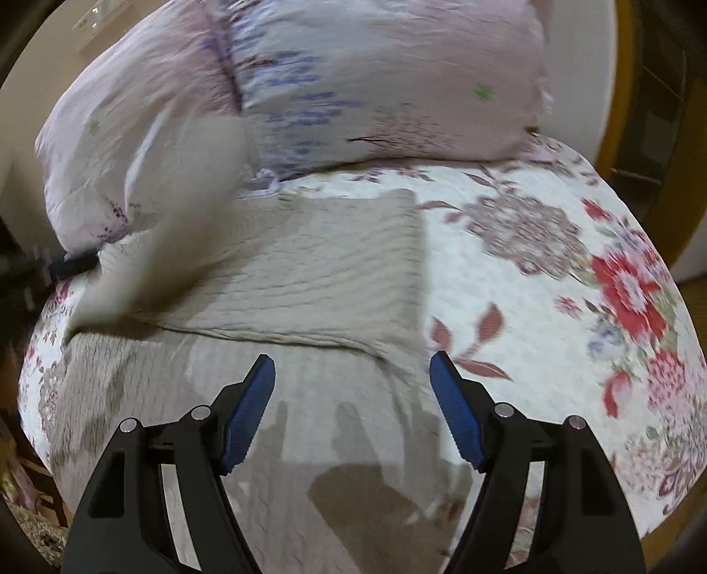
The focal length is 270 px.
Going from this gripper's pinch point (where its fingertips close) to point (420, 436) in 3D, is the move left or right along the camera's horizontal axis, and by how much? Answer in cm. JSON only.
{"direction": "right", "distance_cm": 4.3}

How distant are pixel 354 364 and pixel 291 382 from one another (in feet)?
0.162

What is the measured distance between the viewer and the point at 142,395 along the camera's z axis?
199mm

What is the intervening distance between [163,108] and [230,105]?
89 mm

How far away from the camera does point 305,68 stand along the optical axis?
0.215 meters

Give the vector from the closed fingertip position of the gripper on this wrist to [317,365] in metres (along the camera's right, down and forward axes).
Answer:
(-0.026, 0.021, 0.068)

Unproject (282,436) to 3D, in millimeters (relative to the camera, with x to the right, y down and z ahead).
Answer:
(-49, 105, 169)

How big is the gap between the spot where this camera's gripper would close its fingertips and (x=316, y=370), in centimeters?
7.5

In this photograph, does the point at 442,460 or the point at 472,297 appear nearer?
the point at 442,460

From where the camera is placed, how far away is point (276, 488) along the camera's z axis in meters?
0.144

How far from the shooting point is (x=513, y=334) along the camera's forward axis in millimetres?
181

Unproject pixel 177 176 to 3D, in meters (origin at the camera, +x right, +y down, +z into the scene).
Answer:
(-0.229, -0.148, 0.281)

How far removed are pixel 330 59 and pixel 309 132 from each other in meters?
0.093

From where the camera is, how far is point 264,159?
0.303 metres

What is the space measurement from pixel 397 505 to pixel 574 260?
27.6 centimetres

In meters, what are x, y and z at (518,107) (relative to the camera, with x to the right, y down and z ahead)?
(0.205, -0.224, 0.231)

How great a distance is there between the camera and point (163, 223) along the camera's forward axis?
326 millimetres

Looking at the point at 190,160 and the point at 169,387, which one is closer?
the point at 169,387

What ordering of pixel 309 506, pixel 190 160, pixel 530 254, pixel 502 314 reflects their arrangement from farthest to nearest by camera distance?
pixel 190 160 > pixel 530 254 > pixel 502 314 > pixel 309 506

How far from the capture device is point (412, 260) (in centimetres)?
23.4

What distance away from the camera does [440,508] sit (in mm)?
122

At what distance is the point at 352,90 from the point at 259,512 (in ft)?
1.258

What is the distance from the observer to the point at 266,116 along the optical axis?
26.1 centimetres

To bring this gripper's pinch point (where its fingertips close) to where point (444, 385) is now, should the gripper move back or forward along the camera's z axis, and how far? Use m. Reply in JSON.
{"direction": "back", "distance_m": 0.030}

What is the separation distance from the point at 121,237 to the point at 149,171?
0.564 ft

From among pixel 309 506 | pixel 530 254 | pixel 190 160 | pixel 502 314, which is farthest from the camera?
pixel 190 160

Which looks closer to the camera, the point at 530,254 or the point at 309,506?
the point at 309,506
